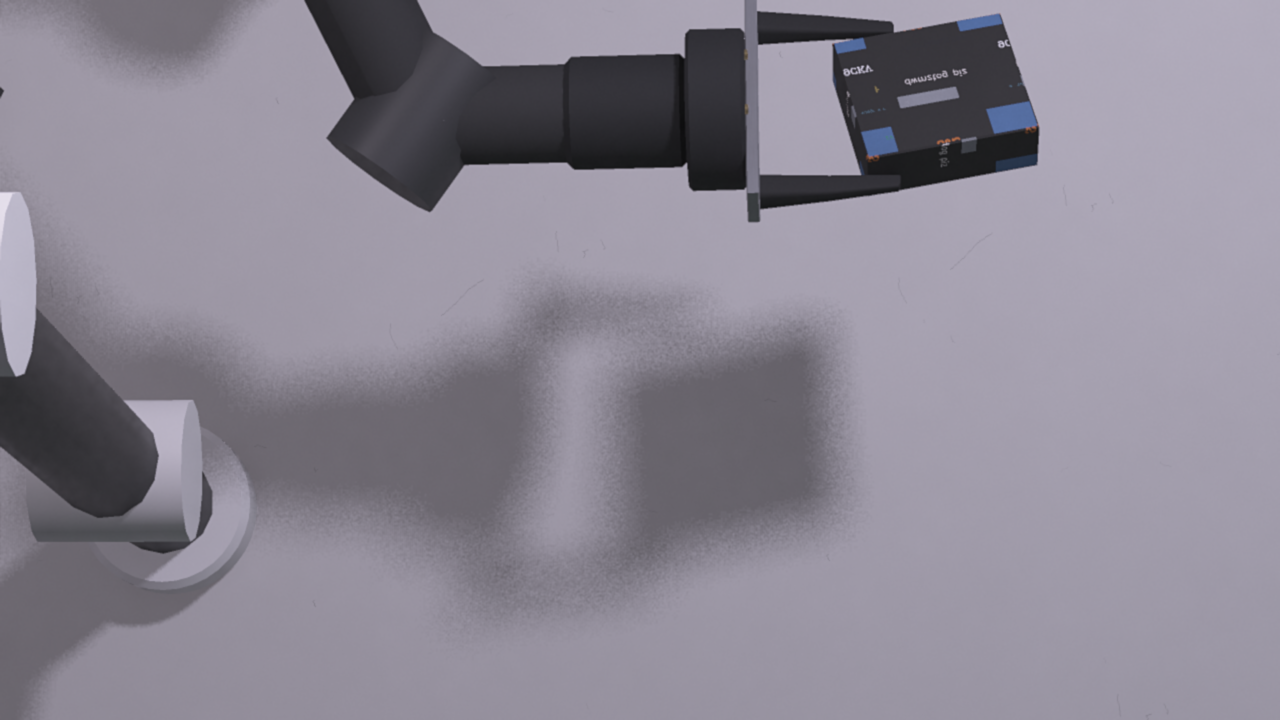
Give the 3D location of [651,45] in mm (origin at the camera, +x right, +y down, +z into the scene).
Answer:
(6, -173, 2025)

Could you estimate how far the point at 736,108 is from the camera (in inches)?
67.04

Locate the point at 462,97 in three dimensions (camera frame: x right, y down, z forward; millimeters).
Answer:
(-83, -123, 1722)

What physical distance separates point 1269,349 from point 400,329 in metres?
0.473

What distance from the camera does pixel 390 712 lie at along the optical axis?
1975 mm

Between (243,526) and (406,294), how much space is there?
15.8 centimetres

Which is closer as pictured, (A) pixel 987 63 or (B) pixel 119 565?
(A) pixel 987 63

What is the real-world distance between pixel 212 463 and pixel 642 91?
38.2cm

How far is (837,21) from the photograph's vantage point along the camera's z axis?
1766mm

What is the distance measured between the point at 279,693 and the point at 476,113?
40.8 centimetres

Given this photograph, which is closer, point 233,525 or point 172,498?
point 172,498

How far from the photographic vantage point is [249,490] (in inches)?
77.36

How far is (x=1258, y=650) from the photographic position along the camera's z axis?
1967 mm

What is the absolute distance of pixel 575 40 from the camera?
2.026m

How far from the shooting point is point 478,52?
2027mm

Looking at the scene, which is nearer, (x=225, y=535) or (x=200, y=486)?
(x=200, y=486)

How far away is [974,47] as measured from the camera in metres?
1.738

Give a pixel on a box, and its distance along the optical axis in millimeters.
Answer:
(936, 102), 1718 millimeters
